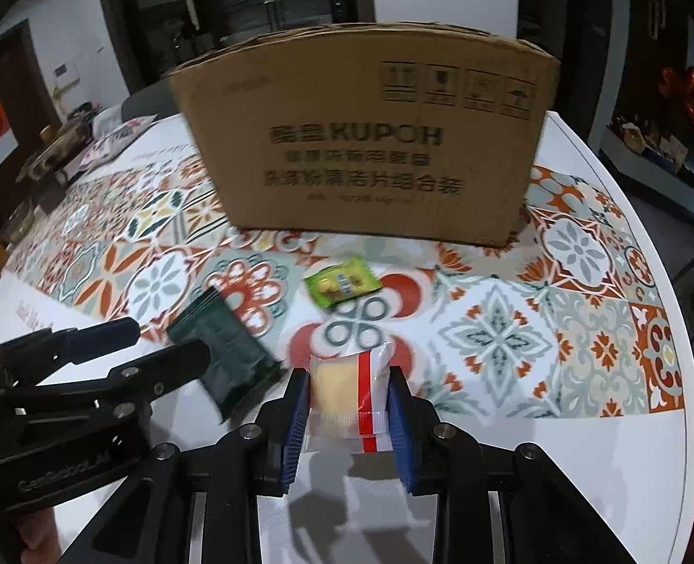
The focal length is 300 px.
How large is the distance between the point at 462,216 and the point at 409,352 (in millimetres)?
102

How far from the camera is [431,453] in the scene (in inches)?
2.67

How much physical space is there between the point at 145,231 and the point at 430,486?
0.359m

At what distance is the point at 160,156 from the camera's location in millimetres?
432

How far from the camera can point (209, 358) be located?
0.129 metres

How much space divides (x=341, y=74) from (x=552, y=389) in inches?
8.62

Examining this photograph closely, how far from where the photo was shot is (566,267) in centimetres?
19.5

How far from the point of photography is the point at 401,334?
0.585ft

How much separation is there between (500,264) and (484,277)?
0.022 metres

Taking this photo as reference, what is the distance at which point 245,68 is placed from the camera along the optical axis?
0.130 meters

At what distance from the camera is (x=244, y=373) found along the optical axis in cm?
16.0

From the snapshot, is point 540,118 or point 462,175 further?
point 462,175

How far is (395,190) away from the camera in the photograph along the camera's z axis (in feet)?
0.617

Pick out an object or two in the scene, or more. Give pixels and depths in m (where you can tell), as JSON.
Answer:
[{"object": "clear crinkly packet", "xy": [349, 395]}, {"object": "cardboard box", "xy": [366, 143], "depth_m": 0.163}, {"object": "glossy tile-patterned tablecloth", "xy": [494, 335], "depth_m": 0.170}, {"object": "small bright green packet", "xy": [343, 286], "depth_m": 0.190}]

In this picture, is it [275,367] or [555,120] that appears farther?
[555,120]

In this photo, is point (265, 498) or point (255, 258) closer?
point (265, 498)

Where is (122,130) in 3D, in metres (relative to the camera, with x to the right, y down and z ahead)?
(-0.584, -0.407, 0.528)

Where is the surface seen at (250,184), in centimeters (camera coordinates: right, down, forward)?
(-7.2, -7.4, 20.5)
